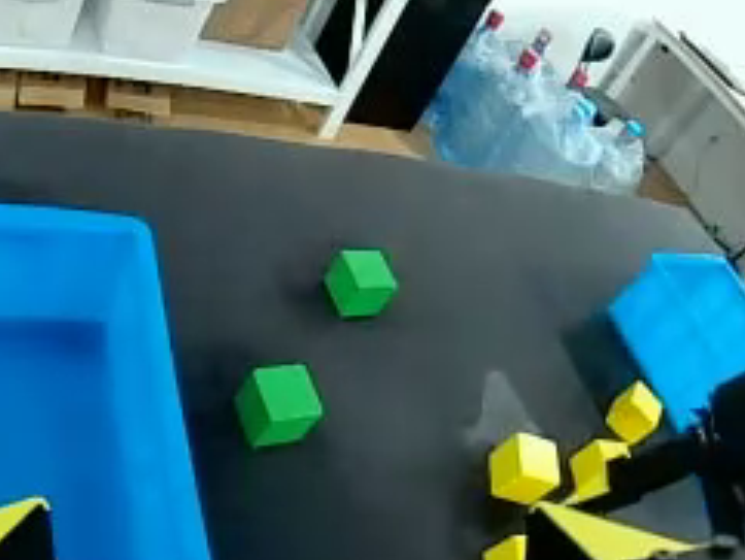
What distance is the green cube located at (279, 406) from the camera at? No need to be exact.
Estimated at 31 centimetres.
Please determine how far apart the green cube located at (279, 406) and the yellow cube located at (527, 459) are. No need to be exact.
Estimated: 15 centimetres.
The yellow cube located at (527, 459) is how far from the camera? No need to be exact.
Depth: 35 centimetres.
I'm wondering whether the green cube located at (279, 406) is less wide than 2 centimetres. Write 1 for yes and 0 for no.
0
